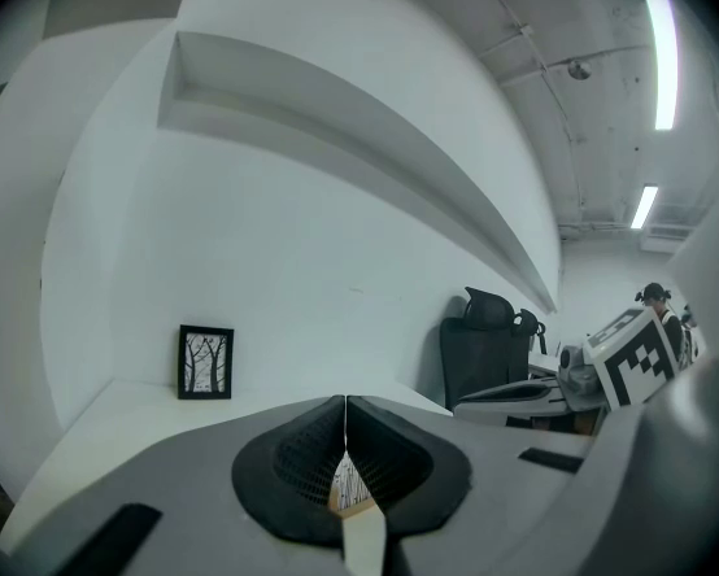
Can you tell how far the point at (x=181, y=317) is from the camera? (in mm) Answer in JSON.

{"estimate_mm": 307}

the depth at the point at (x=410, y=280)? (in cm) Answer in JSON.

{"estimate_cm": 66.4}

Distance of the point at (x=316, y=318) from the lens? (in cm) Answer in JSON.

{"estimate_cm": 48.0}

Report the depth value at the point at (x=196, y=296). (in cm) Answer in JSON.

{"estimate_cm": 32.6}

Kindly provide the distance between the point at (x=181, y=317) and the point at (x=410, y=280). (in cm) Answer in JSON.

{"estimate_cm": 65.0}

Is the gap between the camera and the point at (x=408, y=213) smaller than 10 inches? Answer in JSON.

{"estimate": false}

